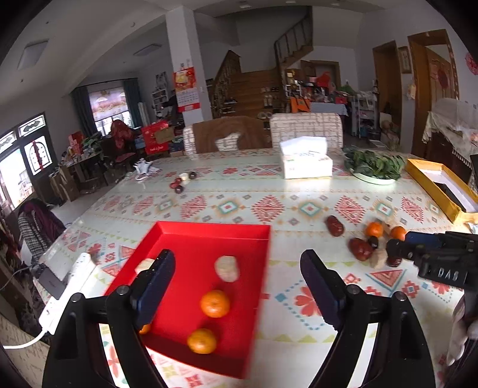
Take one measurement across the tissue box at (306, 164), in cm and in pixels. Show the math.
Physical span ≈ 7.3 cm
Opposite edges: (306, 151), (306, 178)
Apparent span = 178 - 151 = 27 px
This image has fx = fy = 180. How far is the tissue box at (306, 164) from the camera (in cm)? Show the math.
Distance = focal length · physical span / apparent span = 180 · 7.3 / 27 = 48.7 cm
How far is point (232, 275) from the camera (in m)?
0.24
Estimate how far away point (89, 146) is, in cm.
264.6
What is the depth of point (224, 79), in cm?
340.5
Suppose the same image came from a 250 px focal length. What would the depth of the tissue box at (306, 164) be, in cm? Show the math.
Distance = focal length · physical span / apparent span = 250 · 7.3 / 27 = 67.6 cm
